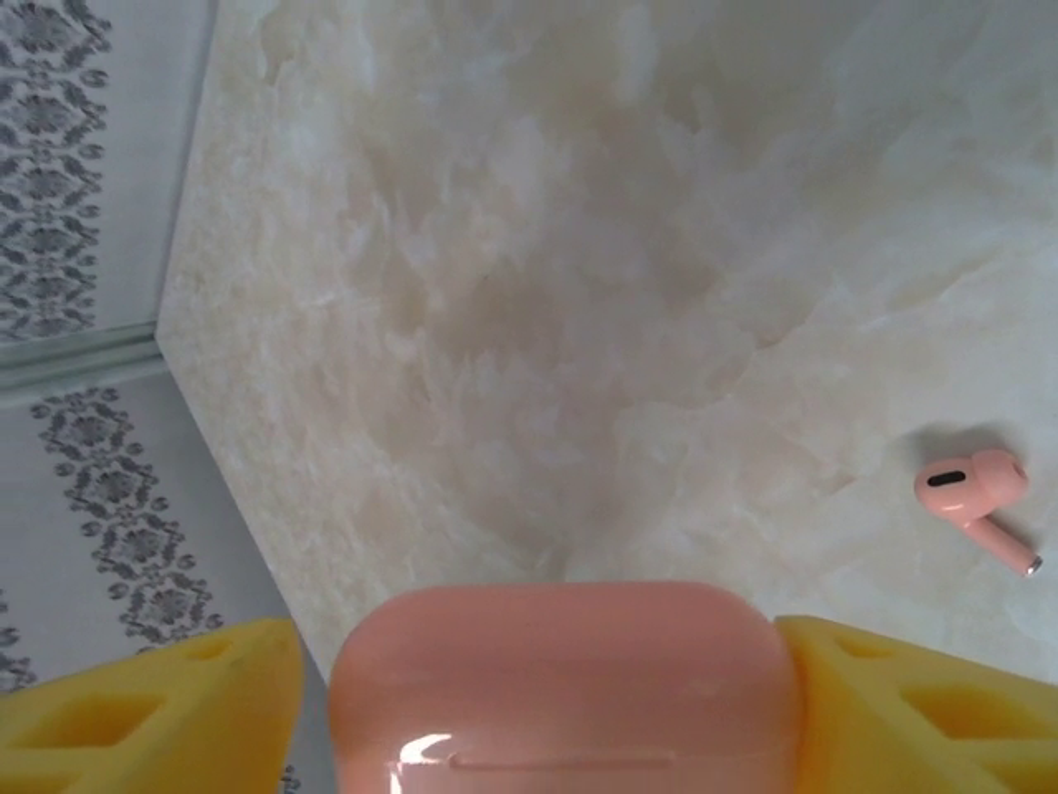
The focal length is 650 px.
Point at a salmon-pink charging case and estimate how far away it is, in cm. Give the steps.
Location: (630, 687)
Endpoints: (331, 688), (797, 688)
Apparent size = 797 - 331 = 466 px
Real size ~ 5.7 cm
Distance from the camera = focal length * real size / apparent size = 650 * 5.7 / 466 = 8.0 cm
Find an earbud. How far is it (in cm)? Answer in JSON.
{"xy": [961, 488], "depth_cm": 14.9}
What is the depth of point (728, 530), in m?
0.213
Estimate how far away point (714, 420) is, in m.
0.205
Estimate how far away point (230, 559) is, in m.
0.605
